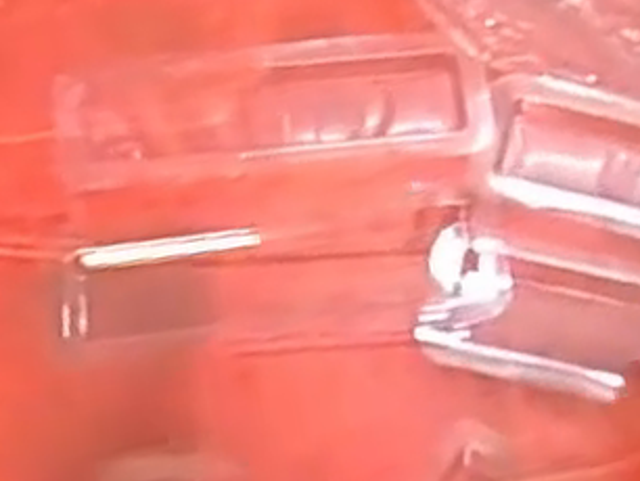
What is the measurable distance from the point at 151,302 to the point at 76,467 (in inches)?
2.12

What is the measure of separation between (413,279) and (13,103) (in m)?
0.144

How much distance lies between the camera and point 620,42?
458 millimetres

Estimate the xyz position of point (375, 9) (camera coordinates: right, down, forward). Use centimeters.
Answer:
(1.9, -7.8, 46.7)

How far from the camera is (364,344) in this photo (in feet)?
1.381

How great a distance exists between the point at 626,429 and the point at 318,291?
0.101 m

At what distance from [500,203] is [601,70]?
0.063 meters

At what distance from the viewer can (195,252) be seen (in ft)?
1.423

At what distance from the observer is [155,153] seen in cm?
45.0

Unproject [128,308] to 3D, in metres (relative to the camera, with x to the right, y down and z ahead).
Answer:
(-0.058, 0.020, 0.427)

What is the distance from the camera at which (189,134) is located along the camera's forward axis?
0.452 meters

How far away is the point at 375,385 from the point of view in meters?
0.415

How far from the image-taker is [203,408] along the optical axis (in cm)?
41.4

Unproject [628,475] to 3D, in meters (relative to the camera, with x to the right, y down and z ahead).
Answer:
(0.089, 0.068, 0.403)

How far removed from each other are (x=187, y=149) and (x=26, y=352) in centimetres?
8.1

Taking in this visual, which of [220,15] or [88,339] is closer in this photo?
[88,339]

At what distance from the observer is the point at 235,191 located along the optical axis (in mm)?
443

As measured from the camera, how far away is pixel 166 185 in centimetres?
44.5

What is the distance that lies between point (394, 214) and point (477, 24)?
69 millimetres

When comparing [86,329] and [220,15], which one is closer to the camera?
[86,329]
